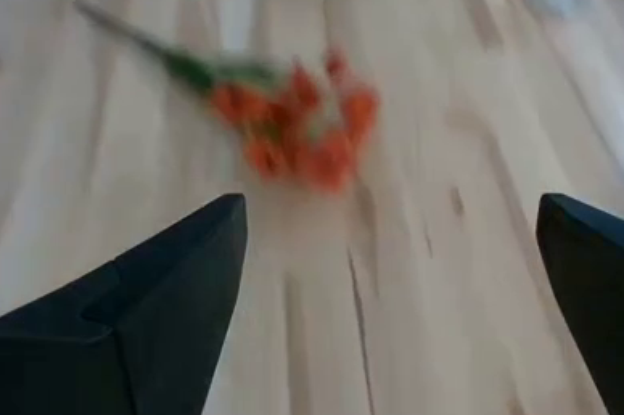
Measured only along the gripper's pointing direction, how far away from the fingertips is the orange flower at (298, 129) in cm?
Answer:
Roughly 25.1 cm.
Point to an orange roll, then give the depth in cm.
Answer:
No orange roll in view, so I can't say.
